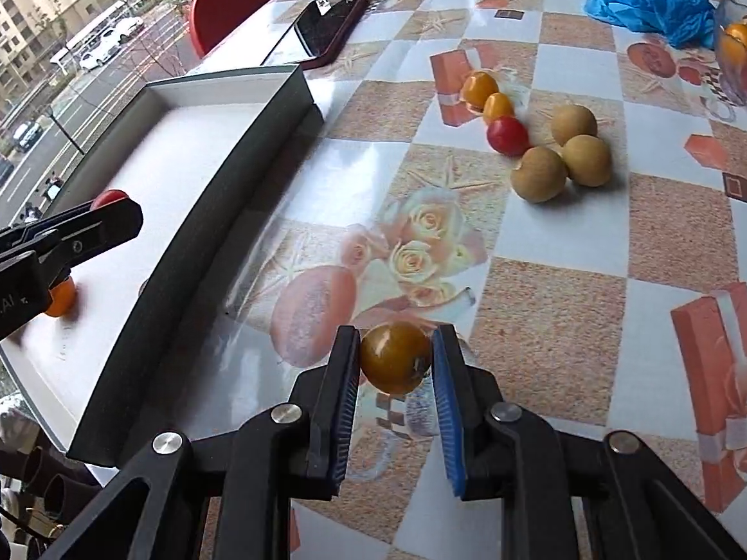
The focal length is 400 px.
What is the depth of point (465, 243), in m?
0.19
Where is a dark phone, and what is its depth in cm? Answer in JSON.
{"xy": [315, 39], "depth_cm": 34.2}
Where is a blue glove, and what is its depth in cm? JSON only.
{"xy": [647, 1], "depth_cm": 23.5}
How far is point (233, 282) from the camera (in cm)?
20.6
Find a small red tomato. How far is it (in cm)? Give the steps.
Position in the image: (508, 137)
Edge pixels: (486, 135), (528, 135)
Apparent span = 528 − 486 = 42 px
Actual span ≈ 2.2 cm
Depth = focal length × actual span / apparent span = 400 × 2.2 / 42 = 21.0 cm
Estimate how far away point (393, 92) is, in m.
0.27
